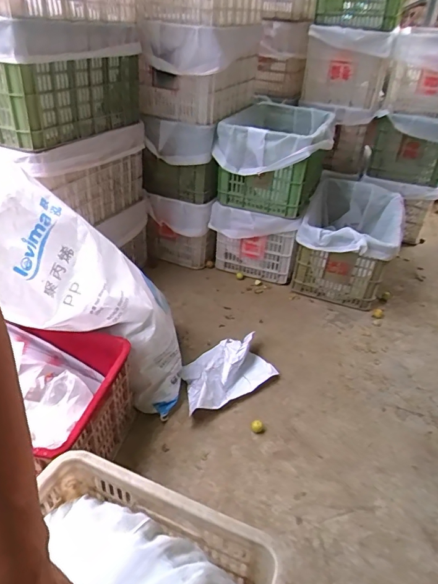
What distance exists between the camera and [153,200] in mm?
1827

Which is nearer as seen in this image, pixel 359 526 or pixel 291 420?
pixel 359 526

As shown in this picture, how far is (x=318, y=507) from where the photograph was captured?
1.031 meters

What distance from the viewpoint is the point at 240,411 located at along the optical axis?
1280 millimetres

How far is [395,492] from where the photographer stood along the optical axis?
1071 mm

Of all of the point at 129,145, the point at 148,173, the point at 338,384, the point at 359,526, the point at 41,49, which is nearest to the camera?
the point at 359,526

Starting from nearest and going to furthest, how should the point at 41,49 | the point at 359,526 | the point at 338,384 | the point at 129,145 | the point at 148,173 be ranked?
the point at 359,526, the point at 41,49, the point at 338,384, the point at 129,145, the point at 148,173

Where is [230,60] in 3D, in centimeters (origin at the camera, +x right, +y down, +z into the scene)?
(4.2, -86.0, 154.1)

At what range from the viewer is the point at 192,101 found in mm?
1528

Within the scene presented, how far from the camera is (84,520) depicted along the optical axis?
22.33 inches

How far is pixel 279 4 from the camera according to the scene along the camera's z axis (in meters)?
1.868

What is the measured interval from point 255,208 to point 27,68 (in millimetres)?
949

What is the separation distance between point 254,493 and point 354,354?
2.213 feet

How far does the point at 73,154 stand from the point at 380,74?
146.5 cm

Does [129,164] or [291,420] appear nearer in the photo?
[291,420]

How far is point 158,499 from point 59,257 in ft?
2.155

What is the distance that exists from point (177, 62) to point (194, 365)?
106.1 cm

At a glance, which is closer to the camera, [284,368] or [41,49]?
[41,49]

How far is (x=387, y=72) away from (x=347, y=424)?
5.220ft

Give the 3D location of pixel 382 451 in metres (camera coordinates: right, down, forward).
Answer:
(0.461, 0.451, 1.175)

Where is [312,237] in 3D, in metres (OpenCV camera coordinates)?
(0.360, -0.212, 1.607)

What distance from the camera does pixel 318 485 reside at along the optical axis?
3.565 ft

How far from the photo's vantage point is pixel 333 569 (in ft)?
2.974
